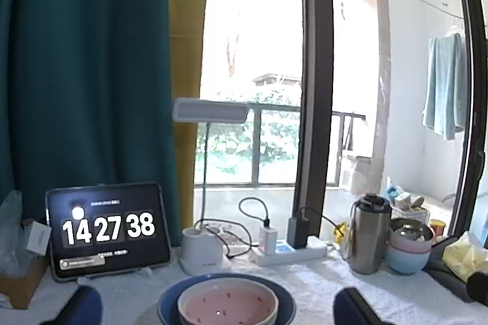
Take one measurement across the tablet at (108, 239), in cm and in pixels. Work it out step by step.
Real size ≈ 17.6 cm
Opposite edges: (103, 184), (112, 272)
Apparent size = √((112 − 103)² + (272 − 184)²) = 88 px
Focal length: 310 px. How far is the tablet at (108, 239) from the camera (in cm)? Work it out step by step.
Depth = focal length × real size / apparent size = 310 × 17.6 / 88 = 62.0 cm
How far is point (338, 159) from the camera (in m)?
2.452
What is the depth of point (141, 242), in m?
0.610
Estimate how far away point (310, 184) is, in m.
0.826
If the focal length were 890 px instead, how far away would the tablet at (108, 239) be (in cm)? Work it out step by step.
Depth = focal length × real size / apparent size = 890 × 17.6 / 88 = 178.0 cm
